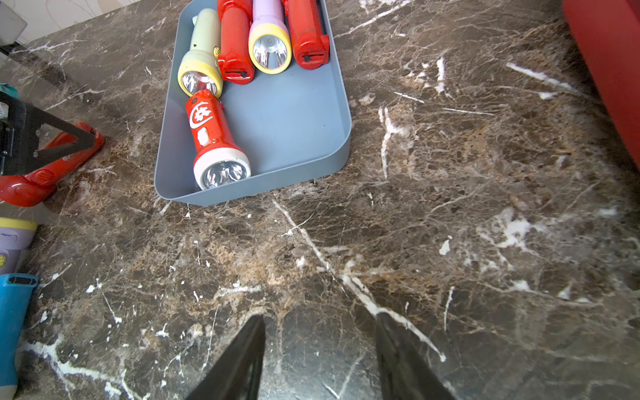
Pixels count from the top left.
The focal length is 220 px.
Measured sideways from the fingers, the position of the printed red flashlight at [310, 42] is 0.011 m left.
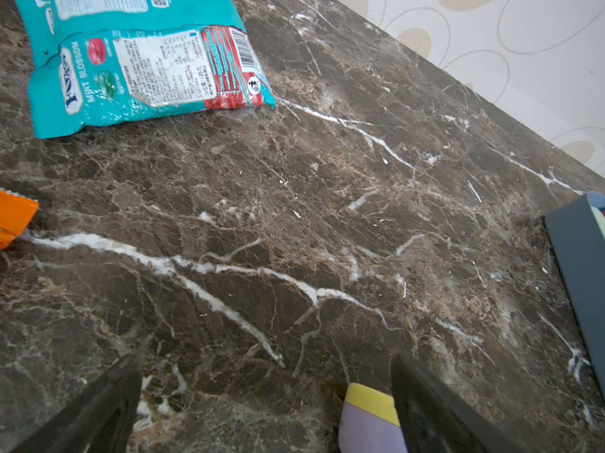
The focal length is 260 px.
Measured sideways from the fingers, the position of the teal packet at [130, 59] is 0.091 m left.
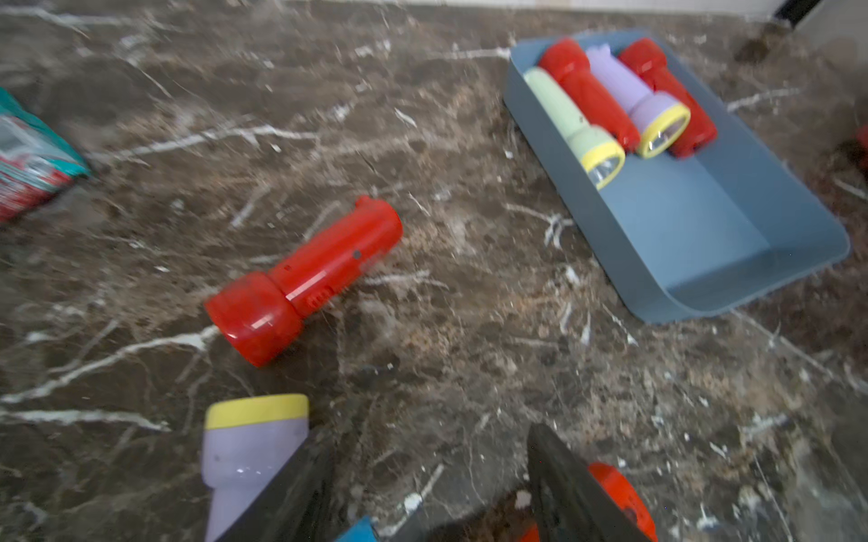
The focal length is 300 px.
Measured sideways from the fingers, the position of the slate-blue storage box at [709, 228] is 0.252 m right.
